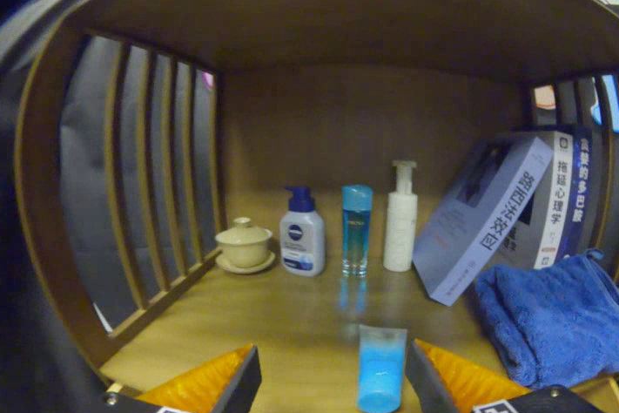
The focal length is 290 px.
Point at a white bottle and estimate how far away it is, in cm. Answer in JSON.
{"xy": [302, 223], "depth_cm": 36.7}
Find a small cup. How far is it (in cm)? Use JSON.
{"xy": [244, 240], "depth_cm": 37.4}
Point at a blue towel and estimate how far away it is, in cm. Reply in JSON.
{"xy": [565, 328], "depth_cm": 16.9}
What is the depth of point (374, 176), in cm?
43.3
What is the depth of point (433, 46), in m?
0.269
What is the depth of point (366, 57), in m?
0.335
